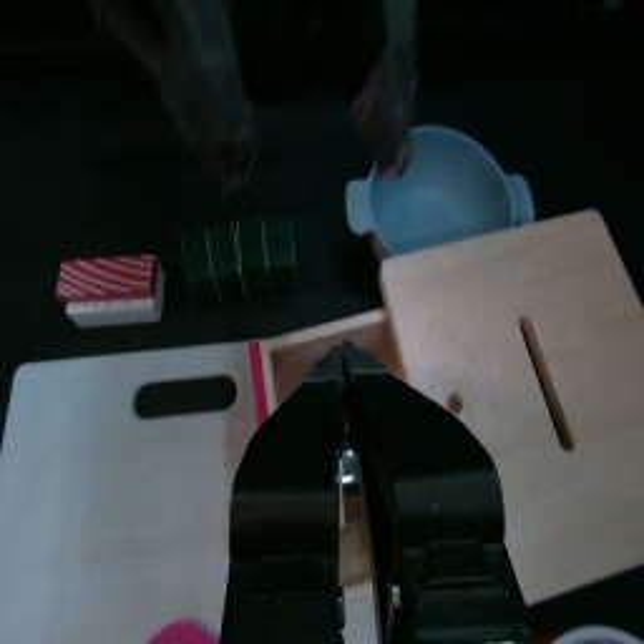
Okay, the point at [325, 401] versus the point at [330, 542]: which one's closer to the camera?
the point at [330, 542]
How much distance lies between the point at [325, 401] and the point at [494, 572], point to point?
4.6 centimeters
How far away from the viewer does the point at [456, 476] sit?
7.2 centimeters
Could you check if the point at [436, 516] is closer to the camera than 20 centimeters? Reply YES or NO.
YES
In three-dimensional space, how far apart are the point at [330, 542] and the point at [393, 438]?
2.2 centimeters
From the viewpoint of this shot, is the point at [451, 562] under 5 centimeters away? Reply YES or NO.
NO
I need the actual distance from the point at [456, 476] to the point at [436, 516], not the on-screen one.
0.7 centimeters
